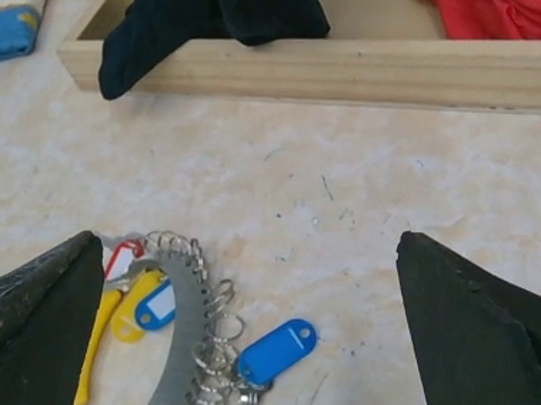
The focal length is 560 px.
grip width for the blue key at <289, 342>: 2.1 centimeters
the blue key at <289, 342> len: 4.9 centimeters
